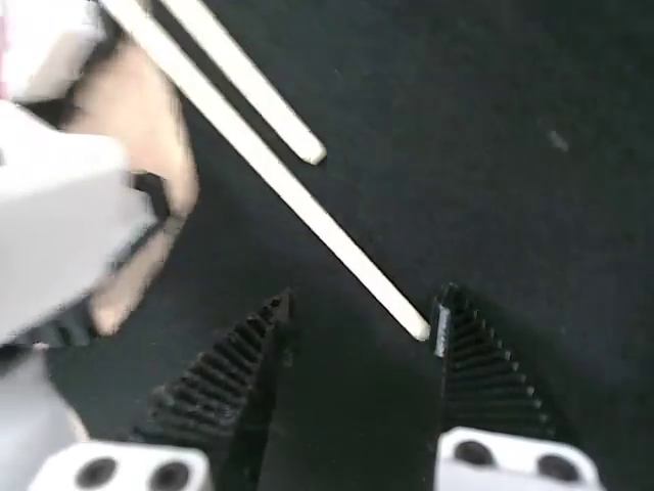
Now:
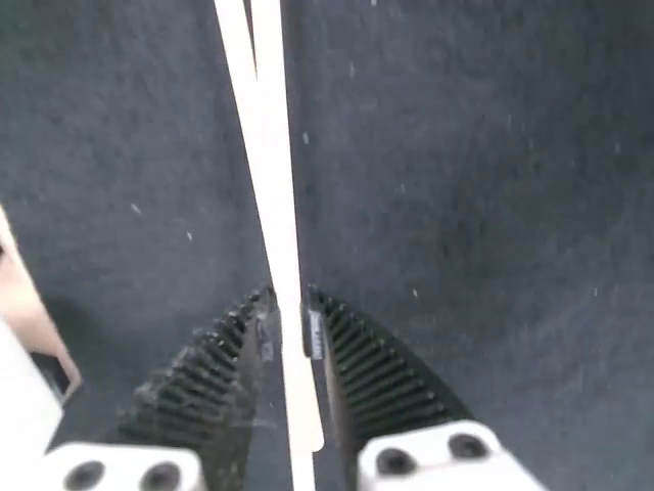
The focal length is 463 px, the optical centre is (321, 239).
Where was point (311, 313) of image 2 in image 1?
moved
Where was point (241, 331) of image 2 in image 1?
on the gripper
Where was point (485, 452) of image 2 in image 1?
on the gripper
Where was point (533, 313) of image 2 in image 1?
out of view
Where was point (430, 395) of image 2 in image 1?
on the gripper
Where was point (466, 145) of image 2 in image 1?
out of view
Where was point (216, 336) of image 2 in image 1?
on the gripper
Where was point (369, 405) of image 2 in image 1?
on the gripper
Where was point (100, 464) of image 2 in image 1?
on the gripper
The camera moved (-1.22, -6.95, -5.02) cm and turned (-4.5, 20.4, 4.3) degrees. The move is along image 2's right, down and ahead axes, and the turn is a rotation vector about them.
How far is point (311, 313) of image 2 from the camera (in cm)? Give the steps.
Same point in image 1: it moved, so can't triangulate
Depth by eye ≈ 12.3 cm
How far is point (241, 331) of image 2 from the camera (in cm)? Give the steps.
Same point in image 1: it moves with the camera, so can't triangulate
Depth by eye ≈ 11.1 cm
